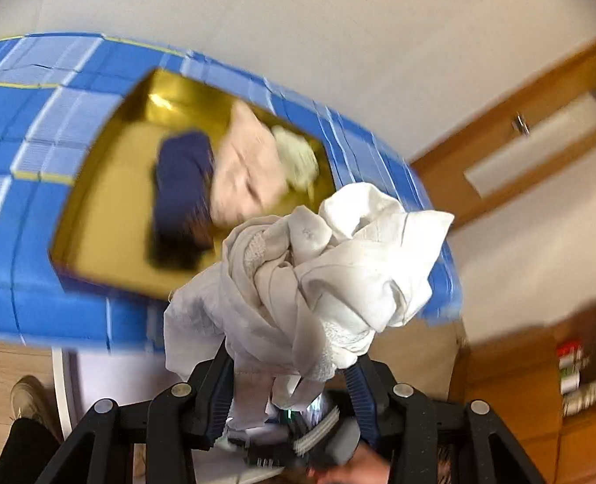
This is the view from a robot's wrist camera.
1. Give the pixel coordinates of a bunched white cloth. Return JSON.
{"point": [319, 276]}
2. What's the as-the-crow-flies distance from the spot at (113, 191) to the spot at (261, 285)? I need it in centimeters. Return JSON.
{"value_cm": 28.4}
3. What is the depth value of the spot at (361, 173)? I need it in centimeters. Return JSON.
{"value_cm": 59.2}
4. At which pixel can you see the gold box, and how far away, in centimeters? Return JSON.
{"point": [139, 105], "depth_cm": 30.8}
